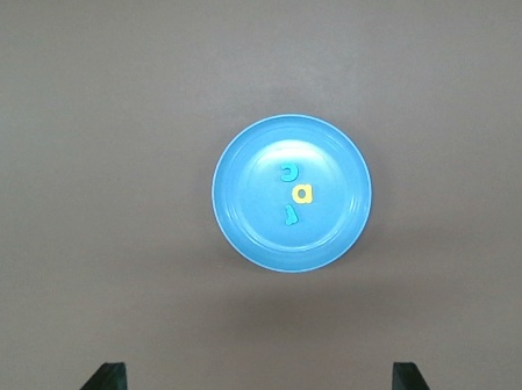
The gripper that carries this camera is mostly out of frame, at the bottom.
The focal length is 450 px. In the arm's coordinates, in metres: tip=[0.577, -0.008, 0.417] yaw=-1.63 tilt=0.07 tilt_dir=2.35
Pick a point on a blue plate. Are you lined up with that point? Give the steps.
Blue plate: at (292, 182)
Going straight down, the gripper lands at: (297, 204)
Offset right in the picture ≈ -0.007 m
Offset up in the picture ≈ 0.028 m
Picture right, in the arm's axes = (cos(yaw), sin(yaw)) = (cos(-1.63), sin(-1.63)) = (-0.059, -0.998)
Picture up, in the arm's axes = (-sin(yaw), cos(yaw)) = (0.998, -0.059)
Move = offset right × picture right + offset up × picture up = -0.007 × (-0.059, -0.998) + 0.028 × (0.998, -0.059) = (0.028, 0.005) m
New position = tip + move = (0.577, -0.008) + (0.028, 0.005) = (0.605, -0.003) m
Distance to move = √(0.028² + 0.005²) = 0.028 m
Lined up (within 0.02 m)? 0.028 ≥ 0.02, so no
